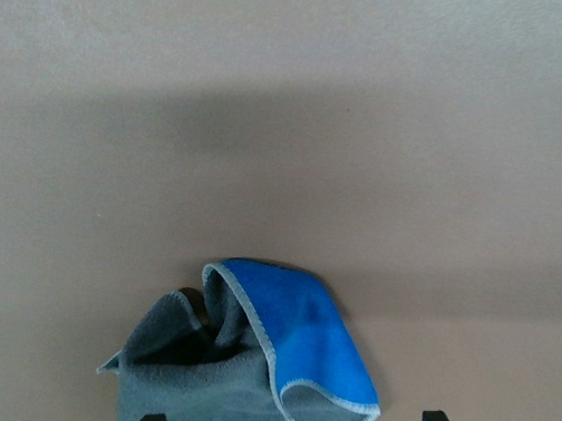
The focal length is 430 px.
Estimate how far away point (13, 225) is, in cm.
26.6
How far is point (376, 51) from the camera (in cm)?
20.4
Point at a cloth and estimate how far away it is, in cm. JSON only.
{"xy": [250, 364], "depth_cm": 23.8}
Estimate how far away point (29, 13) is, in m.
0.211
